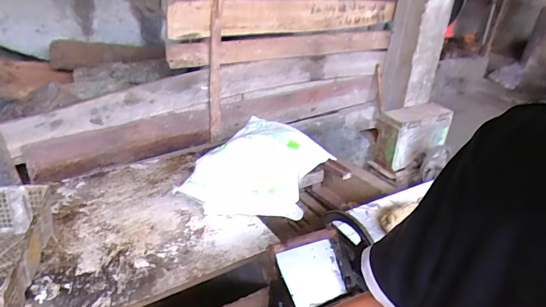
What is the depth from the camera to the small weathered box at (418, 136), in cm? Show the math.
Edge pixels: (376, 124), (451, 124)
Real size across the line of sight ≈ 33.5 cm
Size in pixels = 451 - 376 = 75 px
Focal length ≈ 380 px
Depth = focal length × real size / size in pixels = 380 × 33.5 / 75 = 169.7 cm
